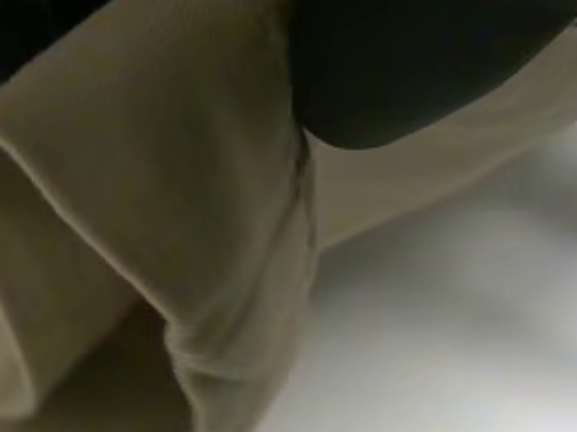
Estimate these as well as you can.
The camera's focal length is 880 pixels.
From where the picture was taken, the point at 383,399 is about 0.247 metres away.
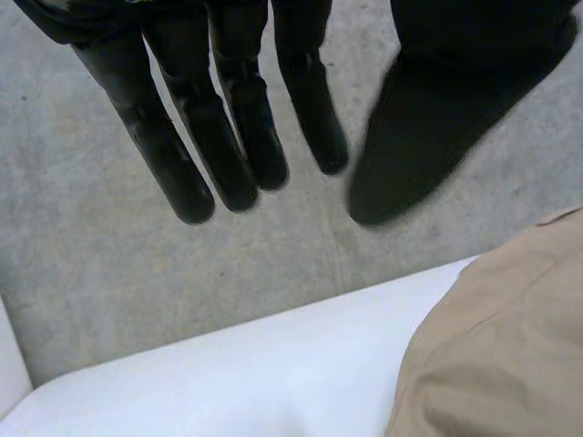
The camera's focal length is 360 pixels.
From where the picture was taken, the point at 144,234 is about 0.624 metres away.
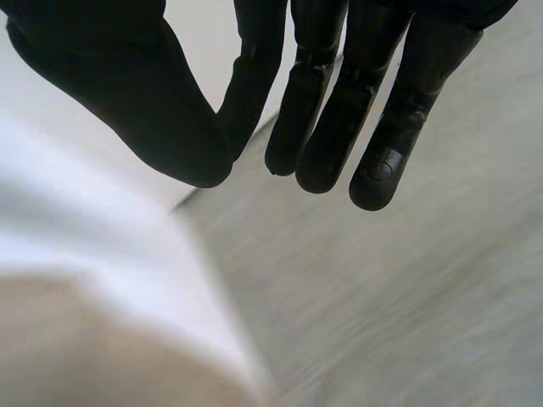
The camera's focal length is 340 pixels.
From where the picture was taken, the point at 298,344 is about 0.639 metres away.
